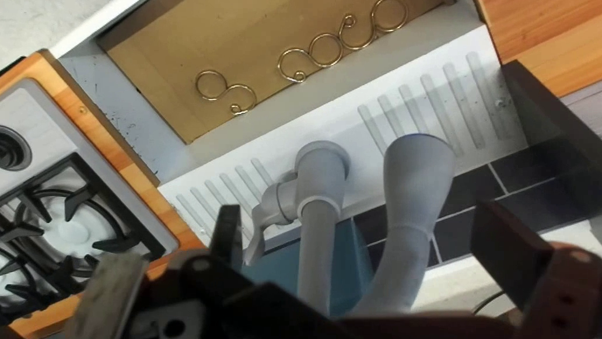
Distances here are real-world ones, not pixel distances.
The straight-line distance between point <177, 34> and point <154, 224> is 19.9 centimeters.
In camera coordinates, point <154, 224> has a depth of 44.0 centimeters.
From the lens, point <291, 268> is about 36.4 centimeters away.
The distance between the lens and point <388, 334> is 9.1 centimeters.
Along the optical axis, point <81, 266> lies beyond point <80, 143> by 6.4 centimeters.
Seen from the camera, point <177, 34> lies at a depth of 44.2 centimeters.
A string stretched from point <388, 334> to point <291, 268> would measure 27.9 centimeters.
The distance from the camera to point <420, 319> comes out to 9.6 centimeters.
